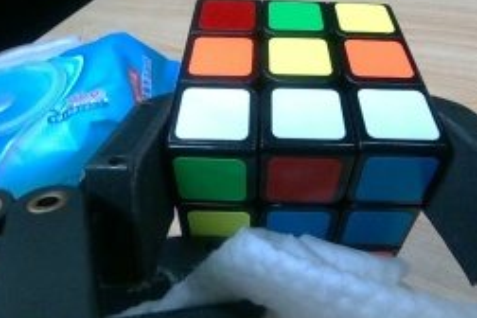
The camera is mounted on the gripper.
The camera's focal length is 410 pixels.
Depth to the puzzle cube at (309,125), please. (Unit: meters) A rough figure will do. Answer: 0.08 m
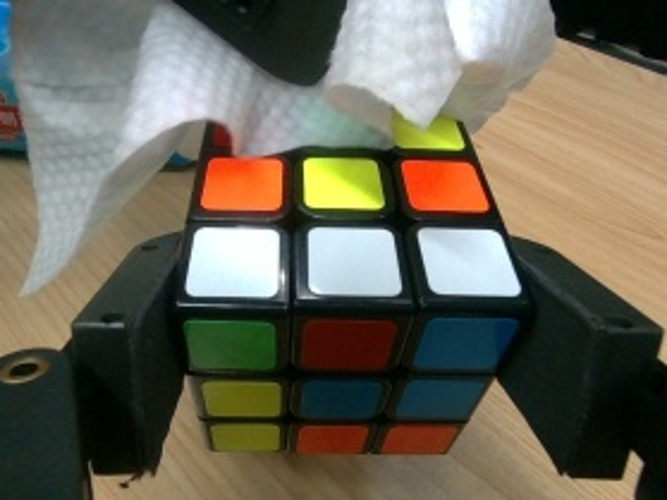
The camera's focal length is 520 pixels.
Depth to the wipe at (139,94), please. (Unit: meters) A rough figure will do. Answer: 0.10 m
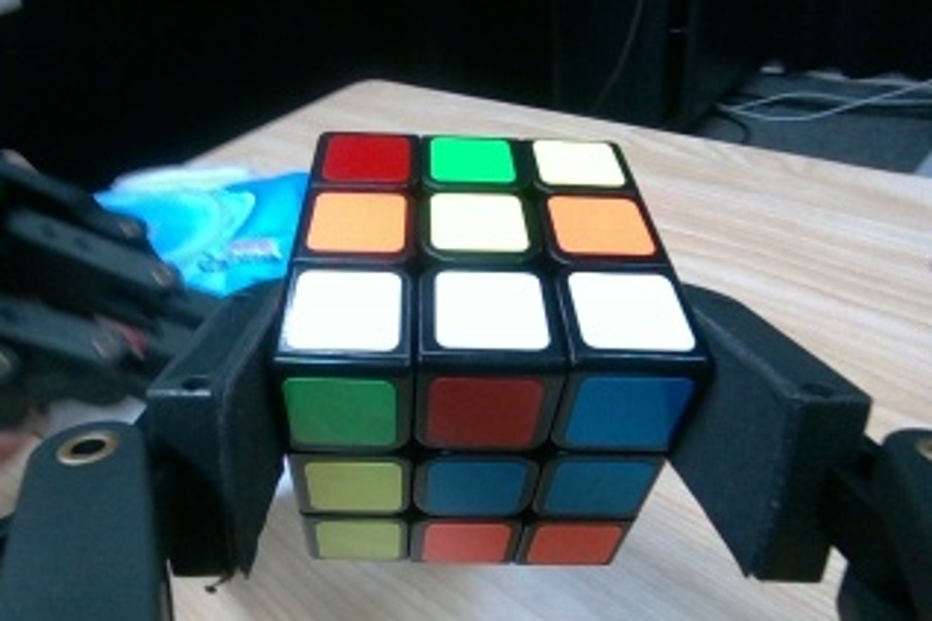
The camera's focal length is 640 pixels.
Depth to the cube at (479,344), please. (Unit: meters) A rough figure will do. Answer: 0.07 m
